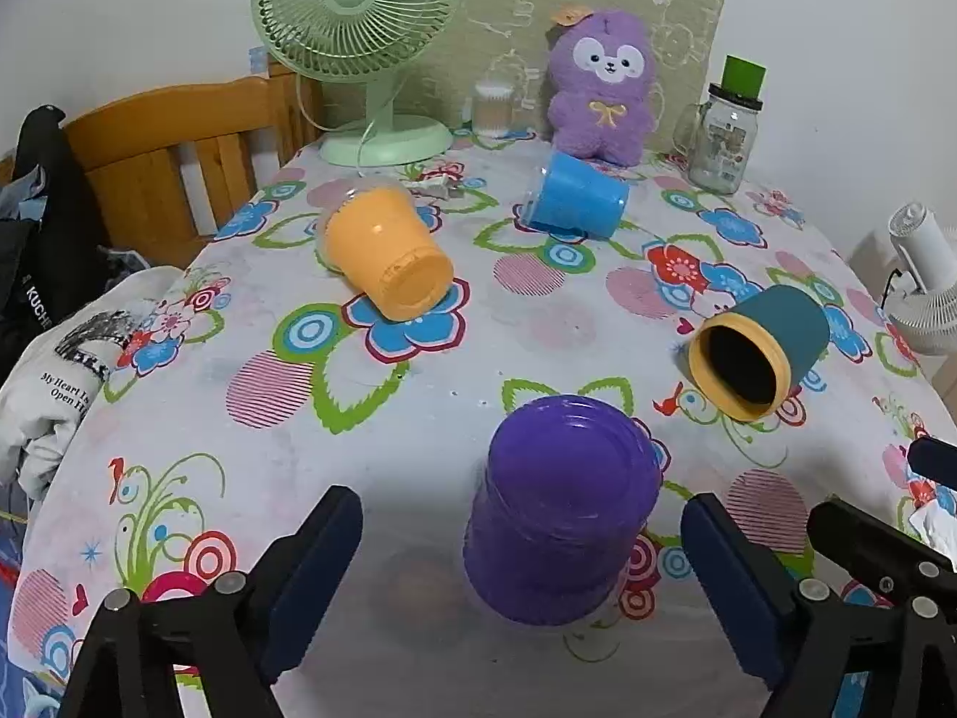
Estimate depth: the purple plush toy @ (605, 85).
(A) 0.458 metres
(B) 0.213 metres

A

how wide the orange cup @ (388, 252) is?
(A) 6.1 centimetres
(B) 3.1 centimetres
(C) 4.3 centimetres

A

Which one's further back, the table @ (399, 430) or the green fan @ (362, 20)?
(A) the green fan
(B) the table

A

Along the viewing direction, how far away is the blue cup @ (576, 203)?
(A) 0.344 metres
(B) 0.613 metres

A

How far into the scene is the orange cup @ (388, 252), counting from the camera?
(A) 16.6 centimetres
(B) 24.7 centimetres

B

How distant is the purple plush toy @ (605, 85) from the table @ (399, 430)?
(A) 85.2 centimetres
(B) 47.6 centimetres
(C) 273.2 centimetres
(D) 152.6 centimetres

B

